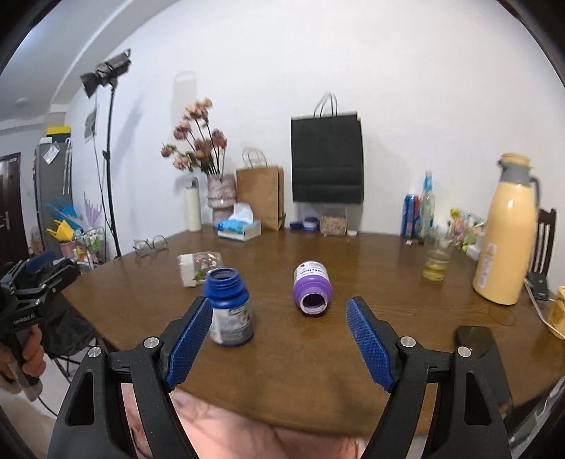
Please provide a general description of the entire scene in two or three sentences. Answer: The photo shows a brown tabletop in a room with white walls, with two dark gripper fingers bearing blue pads in the foreground. Various items stand on the table, including a blue-topped container, a purple cylindrical item lying on its side, paper bags, a vase of flowers and a large yellow jug. A tall lamp stand and part of another person's hand are visible on the left.
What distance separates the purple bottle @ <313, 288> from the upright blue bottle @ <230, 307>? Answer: 13.3 centimetres.
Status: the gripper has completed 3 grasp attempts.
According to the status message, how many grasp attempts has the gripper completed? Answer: 3 grasp attempts
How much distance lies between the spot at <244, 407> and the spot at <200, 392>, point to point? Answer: 5.5 centimetres.
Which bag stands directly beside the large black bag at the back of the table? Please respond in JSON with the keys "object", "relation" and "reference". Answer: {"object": "brown paper bag", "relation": "next to", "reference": "black bag"}
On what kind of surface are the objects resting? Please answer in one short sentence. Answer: The objects are resting on a smooth brown tabletop.
